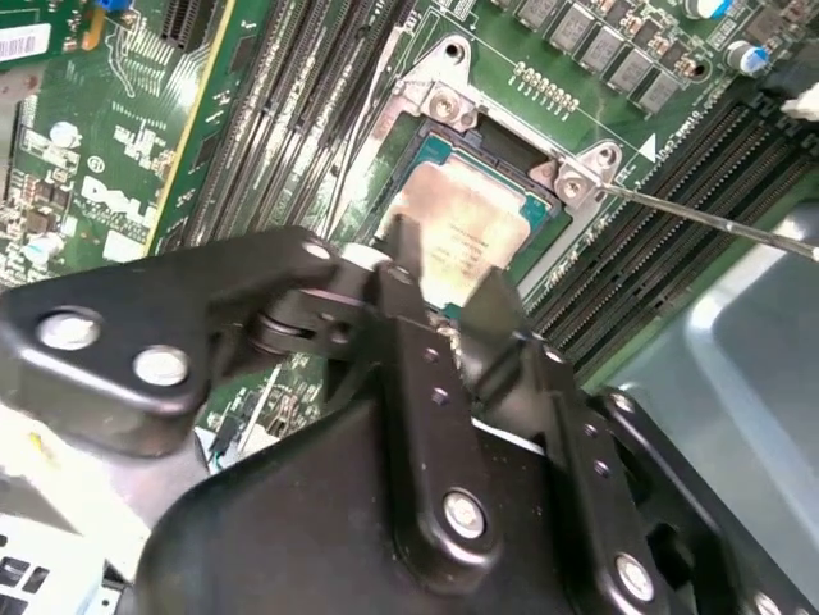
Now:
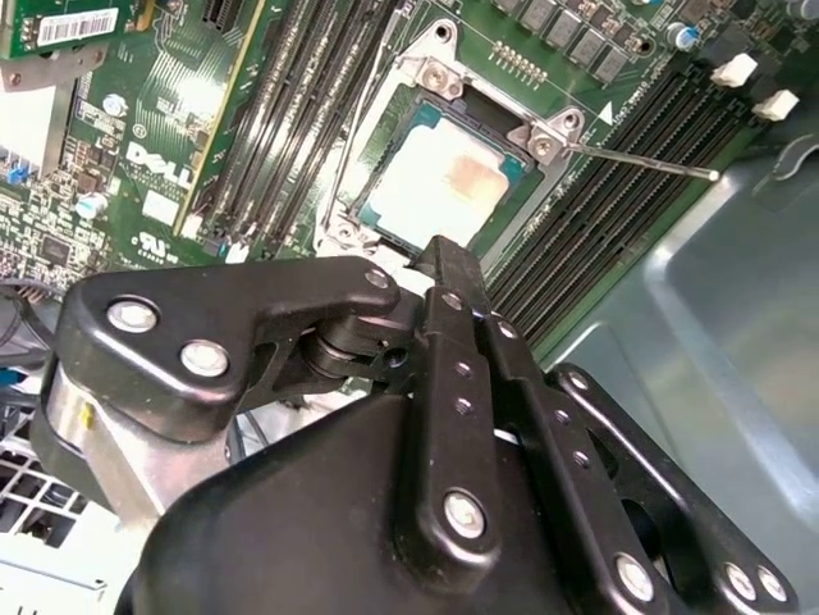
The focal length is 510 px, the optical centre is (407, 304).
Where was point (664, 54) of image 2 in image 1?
[722, 78]
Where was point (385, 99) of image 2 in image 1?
[384, 130]
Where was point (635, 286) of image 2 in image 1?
[674, 341]
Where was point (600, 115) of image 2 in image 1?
[641, 150]
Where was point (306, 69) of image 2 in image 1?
[290, 95]
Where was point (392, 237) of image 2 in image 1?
hidden
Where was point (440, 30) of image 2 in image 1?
[451, 49]
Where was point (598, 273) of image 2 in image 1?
[631, 328]
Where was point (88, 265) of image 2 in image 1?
hidden
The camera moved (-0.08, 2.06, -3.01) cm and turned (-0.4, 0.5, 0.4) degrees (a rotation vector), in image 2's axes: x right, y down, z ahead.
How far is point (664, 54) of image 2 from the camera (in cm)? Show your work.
In image 1: (722, 78)
Lens distortion: small
With the camera's turn undone = (722, 78) rotated by (0.4, -0.5, -0.4) degrees = (715, 73)
Parallax in x = 715 - 664 = 51 px
Pixels from centre = 715 - 407 = 308 px
Depth = (focal length × move right - pixels from centre × move ahead) / parallax = (510 × (-0.08) - 308 × (-3.01)) / 51 = (-40.8 - (-927.08)) / 51 = 886.28 / 51 = 17.4 cm
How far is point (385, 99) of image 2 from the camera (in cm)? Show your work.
In image 1: (384, 130)
Lens distortion: small
With the camera's turn undone = (384, 130) rotated by (0.4, -0.5, -0.4) degrees = (378, 126)
Parallax in y = 126 - 99 = 27 px
Pixels from centre = 126 - 304 = -178 px
Depth = (focal length × move down - pixels from centre × move ahead) / parallax = (510 × 2.06 - (-178) × (-3.01)) / 27 = (1050.6 - 535.78) / 27 = 514.82 / 27 = 19.1 cm
